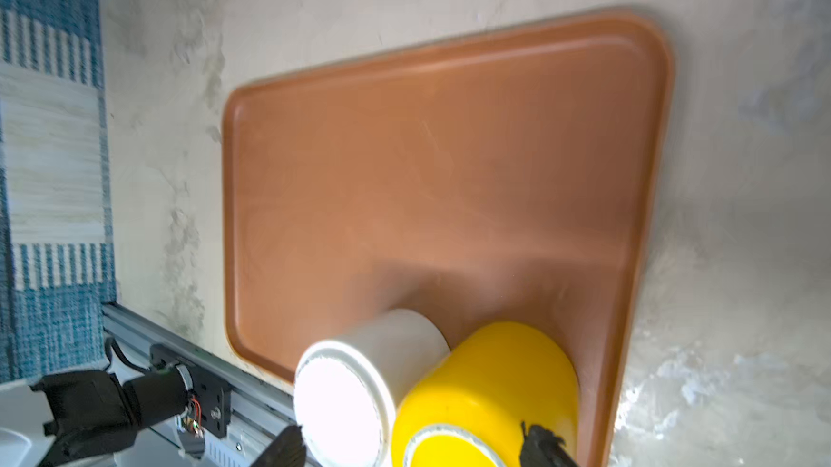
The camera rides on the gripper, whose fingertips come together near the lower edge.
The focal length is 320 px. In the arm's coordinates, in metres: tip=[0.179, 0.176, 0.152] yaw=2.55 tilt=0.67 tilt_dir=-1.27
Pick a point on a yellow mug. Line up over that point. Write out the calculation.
Yellow mug: at (505, 381)
Spot straight below the gripper: (469, 386)
Offset right in the picture ≈ 0.011 m
Offset up in the picture ≈ -0.001 m
Picture right, in the arm's axes = (cos(yaw), sin(yaw)) = (cos(2.55), sin(2.55)) = (-0.830, 0.558)
Picture up, in the arm's axes = (-sin(yaw), cos(yaw)) = (-0.558, -0.830)
Move = offset right × picture right + offset up × picture up = 0.011 × (-0.830, 0.558) + (-0.001) × (-0.558, -0.830) = (-0.009, 0.007) m
New position = tip + move = (0.179, 0.176) + (-0.009, 0.007) = (0.170, 0.183) m
Length of the move = √((-0.009)² + 0.007²) = 0.011 m
Lined up already (within 0.02 m)? 0.011 < 0.02, so yes
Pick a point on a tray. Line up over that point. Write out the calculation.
Tray: at (439, 179)
Spot straight below the gripper: (469, 386)
Offset right in the picture ≈ -0.056 m
Offset up in the picture ≈ 0.098 m
Picture right, in the arm's axes = (cos(yaw), sin(yaw)) = (cos(2.55), sin(2.55)) = (-0.830, 0.558)
Picture up, in the arm's axes = (-sin(yaw), cos(yaw)) = (-0.558, -0.830)
Move = offset right × picture right + offset up × picture up = -0.056 × (-0.830, 0.558) + 0.098 × (-0.558, -0.830) = (-0.008, -0.113) m
New position = tip + move = (0.179, 0.176) + (-0.008, -0.113) = (0.171, 0.063) m
Length of the move = √((-0.008)² + (-0.113)²) = 0.113 m
Lined up already (within 0.02 m)? 0.113 ≥ 0.02, so no
